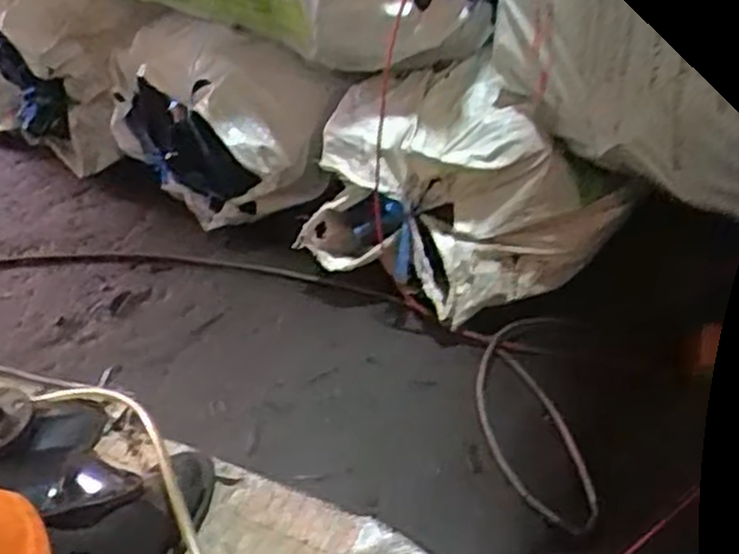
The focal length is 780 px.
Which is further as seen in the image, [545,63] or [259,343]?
[259,343]

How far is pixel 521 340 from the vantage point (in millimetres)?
1002

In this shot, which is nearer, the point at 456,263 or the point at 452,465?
the point at 452,465

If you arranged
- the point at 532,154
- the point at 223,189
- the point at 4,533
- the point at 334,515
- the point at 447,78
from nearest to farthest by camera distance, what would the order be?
the point at 4,533 → the point at 334,515 → the point at 532,154 → the point at 447,78 → the point at 223,189

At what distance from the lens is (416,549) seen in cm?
75.4

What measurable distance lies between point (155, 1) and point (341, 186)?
0.448 meters

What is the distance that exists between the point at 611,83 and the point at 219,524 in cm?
60.5

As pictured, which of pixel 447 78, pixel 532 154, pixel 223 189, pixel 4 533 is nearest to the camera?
pixel 4 533

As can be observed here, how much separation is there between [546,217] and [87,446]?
0.606 metres

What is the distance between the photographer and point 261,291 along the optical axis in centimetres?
115.3

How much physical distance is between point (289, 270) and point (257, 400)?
0.860 ft

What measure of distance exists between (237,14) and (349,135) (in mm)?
271

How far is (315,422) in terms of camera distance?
3.024 ft

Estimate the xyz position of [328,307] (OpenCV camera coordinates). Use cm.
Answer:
(-5.7, 4.2, 109.7)

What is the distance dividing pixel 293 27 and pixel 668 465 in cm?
73.4

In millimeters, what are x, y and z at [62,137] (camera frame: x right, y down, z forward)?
(-565, -256, 1442)

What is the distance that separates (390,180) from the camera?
0.969 meters

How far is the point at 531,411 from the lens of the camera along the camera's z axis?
976 millimetres

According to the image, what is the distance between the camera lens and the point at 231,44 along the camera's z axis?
1170 millimetres

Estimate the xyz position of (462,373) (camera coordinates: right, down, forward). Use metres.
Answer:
(0.113, 0.118, 0.956)

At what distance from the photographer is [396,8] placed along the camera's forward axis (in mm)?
881

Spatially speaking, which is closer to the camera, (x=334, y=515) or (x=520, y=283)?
(x=334, y=515)

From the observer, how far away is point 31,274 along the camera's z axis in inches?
48.75
